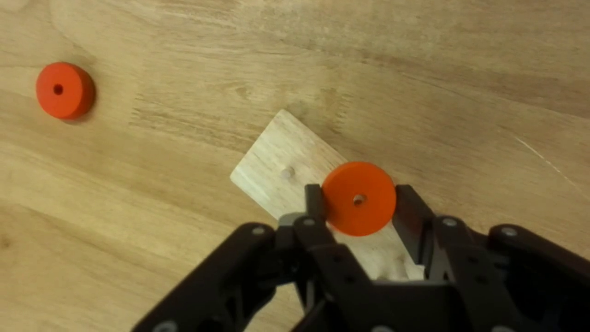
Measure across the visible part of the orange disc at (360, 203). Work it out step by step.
Actual size ≈ 3.7 cm
Edges: (355, 162), (364, 235)
Size in pixels = sqrt((364 - 355)^2 + (235 - 162)^2) = 74 px
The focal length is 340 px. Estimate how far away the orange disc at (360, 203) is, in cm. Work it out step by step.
Distance = focal length * actual size / size in pixels = 340 * 3.7 / 74 = 17.0 cm
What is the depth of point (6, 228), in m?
0.247
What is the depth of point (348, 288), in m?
0.084
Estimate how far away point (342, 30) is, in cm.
20.0
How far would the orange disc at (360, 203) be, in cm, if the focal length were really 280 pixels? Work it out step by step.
Distance = focal length * actual size / size in pixels = 280 * 3.7 / 74 = 14.0 cm
